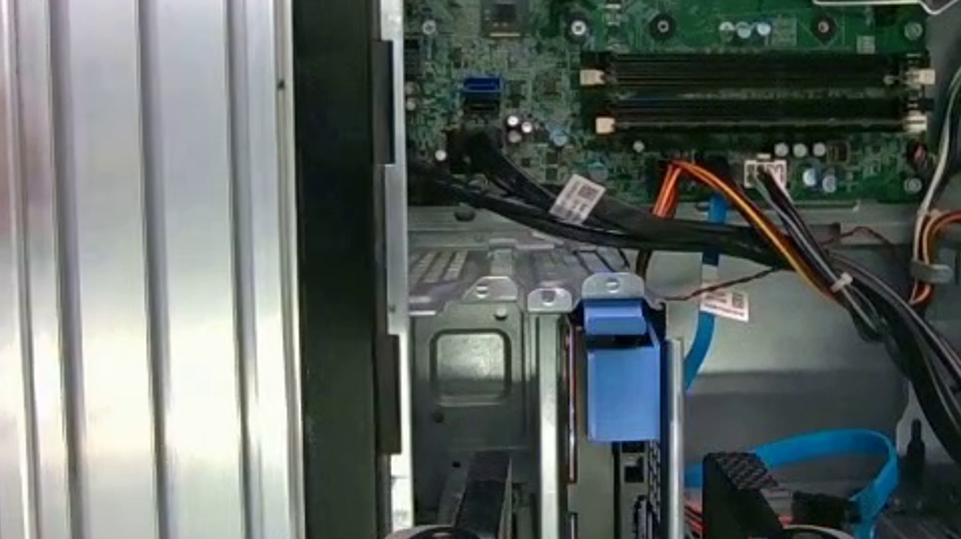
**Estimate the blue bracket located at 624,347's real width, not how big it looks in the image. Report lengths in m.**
~0.020 m

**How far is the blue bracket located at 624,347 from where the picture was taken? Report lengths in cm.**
~22.4 cm

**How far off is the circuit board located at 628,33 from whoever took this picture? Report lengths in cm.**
~36.2 cm

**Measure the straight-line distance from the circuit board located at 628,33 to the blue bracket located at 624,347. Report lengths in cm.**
~17.9 cm

